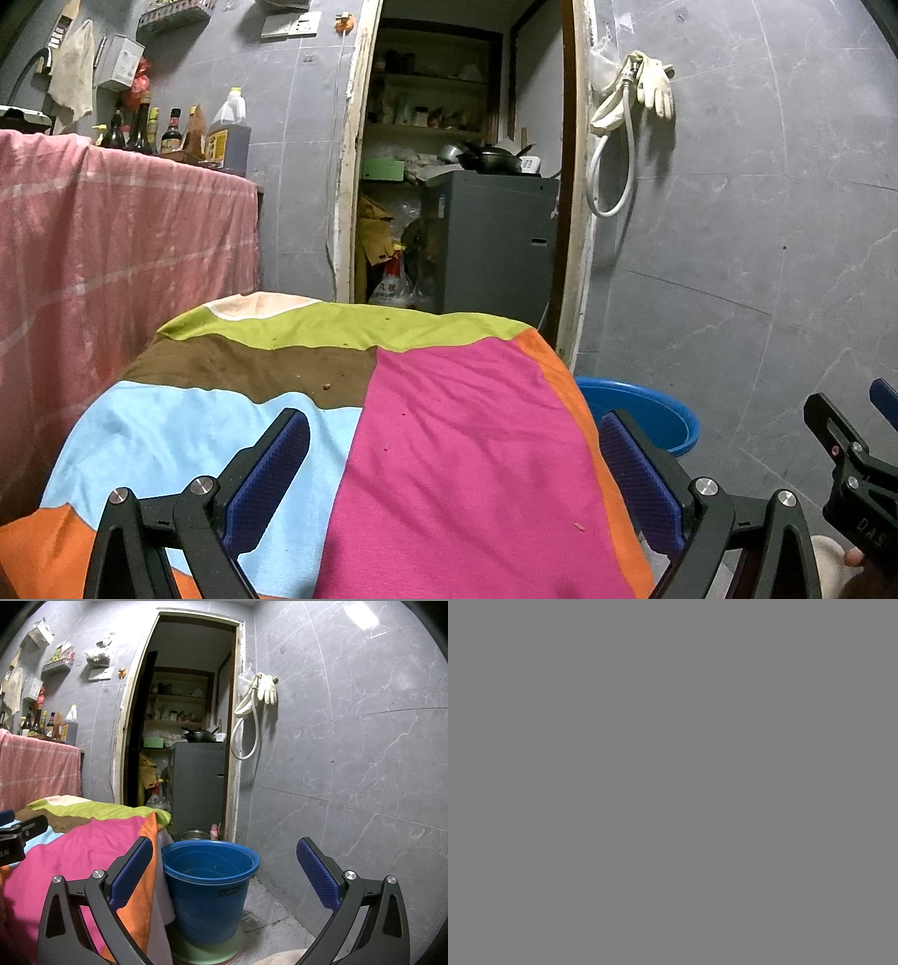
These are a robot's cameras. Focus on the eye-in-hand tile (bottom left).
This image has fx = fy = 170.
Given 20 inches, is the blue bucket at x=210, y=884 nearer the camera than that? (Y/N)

Y.

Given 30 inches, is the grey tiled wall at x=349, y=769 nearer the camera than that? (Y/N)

Y.

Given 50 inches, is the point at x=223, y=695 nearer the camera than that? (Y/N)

N.

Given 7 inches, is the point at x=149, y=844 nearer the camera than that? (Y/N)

Y.

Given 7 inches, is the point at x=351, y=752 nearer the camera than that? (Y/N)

N.

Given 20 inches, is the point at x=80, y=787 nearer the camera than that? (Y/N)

N.

